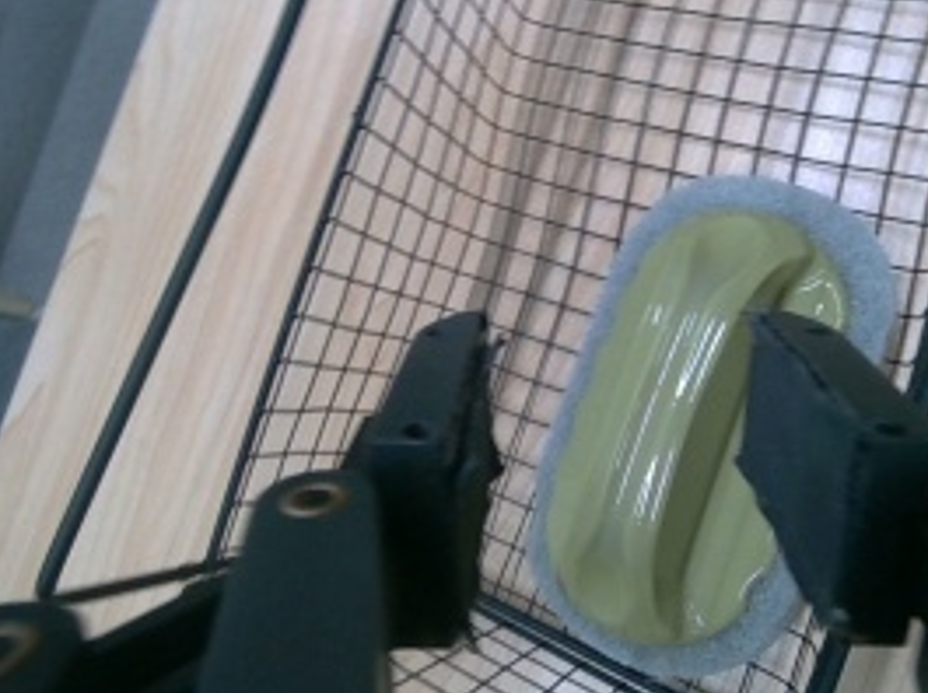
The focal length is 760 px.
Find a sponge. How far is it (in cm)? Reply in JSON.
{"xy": [660, 565], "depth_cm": 18.2}
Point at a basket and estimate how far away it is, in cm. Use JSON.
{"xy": [628, 54], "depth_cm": 25.2}
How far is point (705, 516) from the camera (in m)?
0.187
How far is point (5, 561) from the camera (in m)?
0.349
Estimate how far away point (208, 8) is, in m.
0.340
